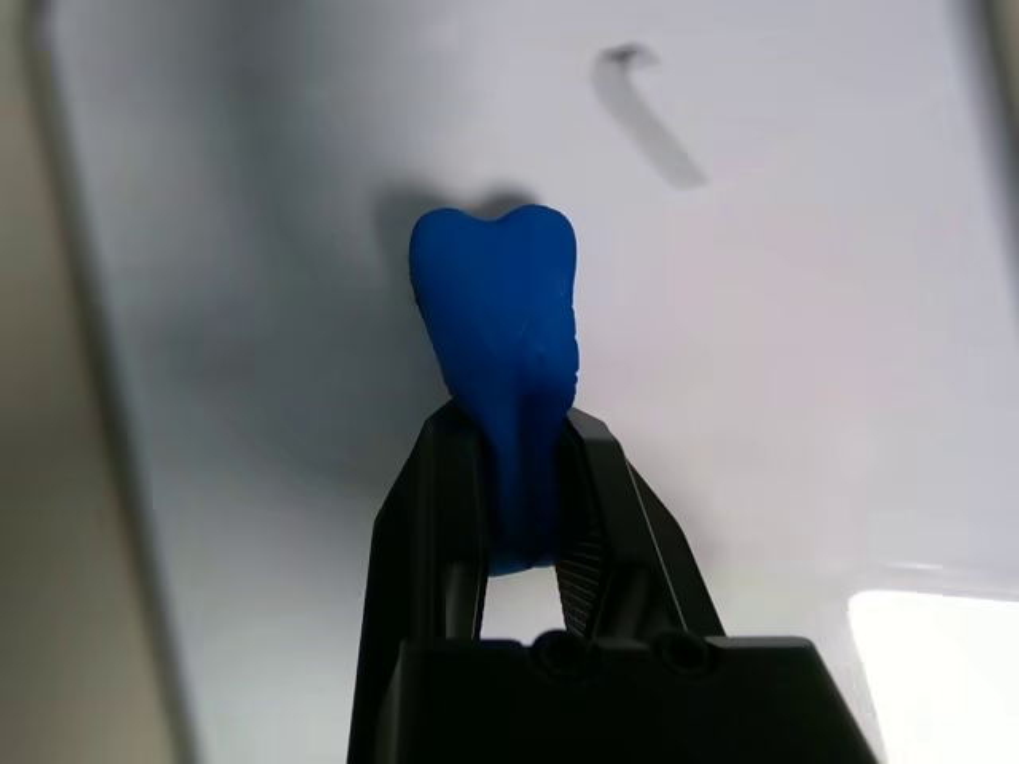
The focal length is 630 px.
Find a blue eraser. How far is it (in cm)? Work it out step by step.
Pixel: (494, 279)
Opposite edges: (491, 221), (501, 572)
Apparent size = √((501 - 491)² + (572 - 221)²) = 351 px
Physical size ≈ 6.7 cm
Depth = focal length · physical size / apparent size = 630 · 6.7 / 351 = 12.0 cm
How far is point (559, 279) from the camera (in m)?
0.125
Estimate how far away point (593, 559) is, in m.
0.095
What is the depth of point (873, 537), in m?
0.166
